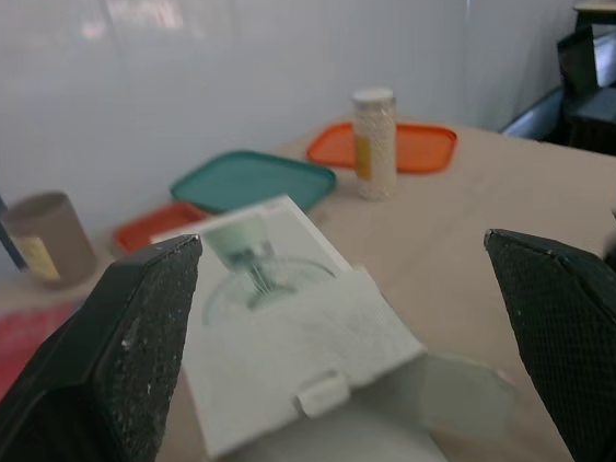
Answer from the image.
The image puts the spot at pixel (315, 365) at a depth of 28.7 centimeters.
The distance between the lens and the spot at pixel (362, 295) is 33.0 centimeters.
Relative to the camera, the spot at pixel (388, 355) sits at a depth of 29.0 centimeters.
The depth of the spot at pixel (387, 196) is 64.7 centimeters.
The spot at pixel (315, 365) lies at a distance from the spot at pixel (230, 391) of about 5.6 centimeters.
